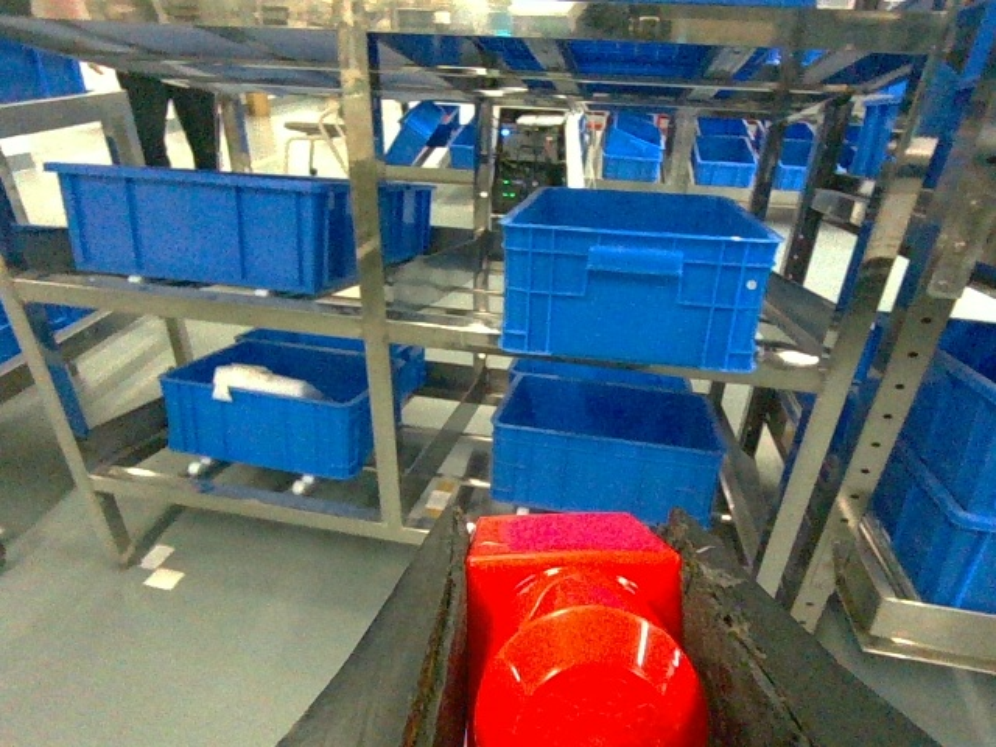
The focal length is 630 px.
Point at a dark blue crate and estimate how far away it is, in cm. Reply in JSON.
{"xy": [579, 444], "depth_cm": 111.9}
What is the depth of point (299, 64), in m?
1.053
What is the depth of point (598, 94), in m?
1.150
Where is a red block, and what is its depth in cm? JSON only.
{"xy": [579, 662], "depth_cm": 6.7}
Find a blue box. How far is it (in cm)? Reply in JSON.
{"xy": [617, 276], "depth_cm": 73.0}
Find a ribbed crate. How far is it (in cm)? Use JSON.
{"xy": [942, 543], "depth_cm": 87.6}
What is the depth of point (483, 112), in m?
1.413
